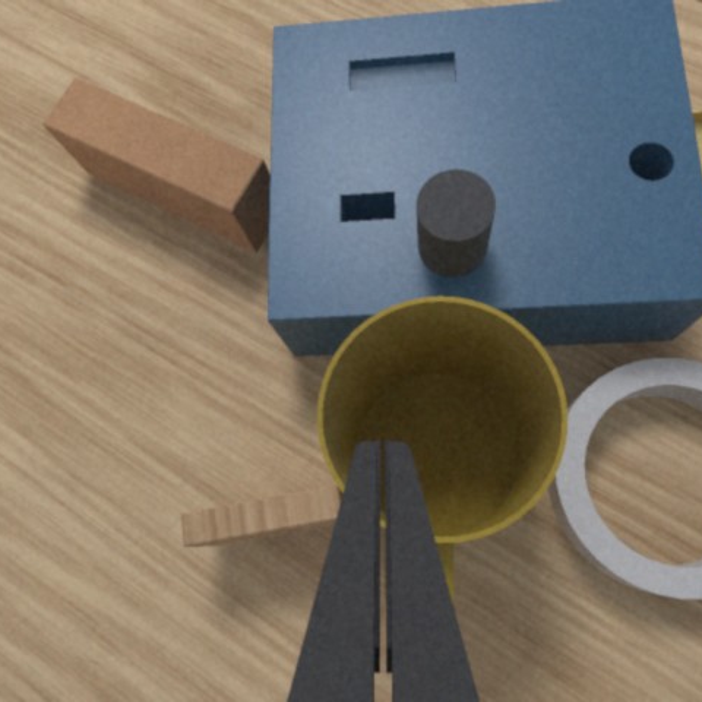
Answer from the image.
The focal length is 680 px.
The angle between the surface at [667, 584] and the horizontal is 0°.
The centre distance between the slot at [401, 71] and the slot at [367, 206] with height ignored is 0.069 m.
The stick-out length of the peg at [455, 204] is 0.037 m.
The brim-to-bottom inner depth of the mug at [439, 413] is 0.102 m.
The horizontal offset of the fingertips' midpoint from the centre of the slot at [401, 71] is 0.192 m.
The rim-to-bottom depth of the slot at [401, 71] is 0.006 m.
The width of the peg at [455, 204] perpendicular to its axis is 0.029 m.
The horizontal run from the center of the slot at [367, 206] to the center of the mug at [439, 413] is 0.103 m.
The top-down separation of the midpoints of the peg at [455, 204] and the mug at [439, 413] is 0.080 m.
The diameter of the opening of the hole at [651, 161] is 0.018 m.
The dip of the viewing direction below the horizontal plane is 73°.
